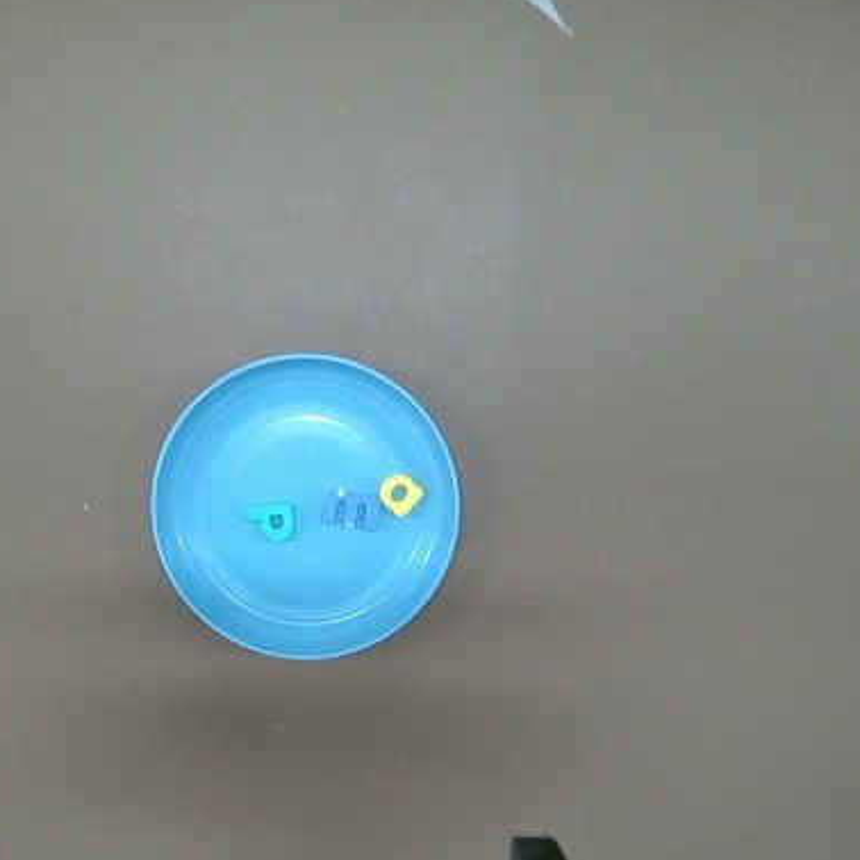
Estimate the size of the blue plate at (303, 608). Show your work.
Real size ≈ 19.8 cm
Opposite edges: (151, 507), (460, 507)
Size in the image = 460 - 151 = 309 px
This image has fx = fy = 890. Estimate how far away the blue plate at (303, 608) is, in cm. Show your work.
Distance from the camera = focal length × real size / size in the image = 890 × 19.8 / 309 = 57.0 cm
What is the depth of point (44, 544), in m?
0.600
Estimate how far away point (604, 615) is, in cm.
59.3
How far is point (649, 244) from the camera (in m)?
0.558
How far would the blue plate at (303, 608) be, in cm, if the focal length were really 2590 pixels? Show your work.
Distance from the camera = focal length × real size / size in the image = 2590 × 19.8 / 309 = 166.0 cm
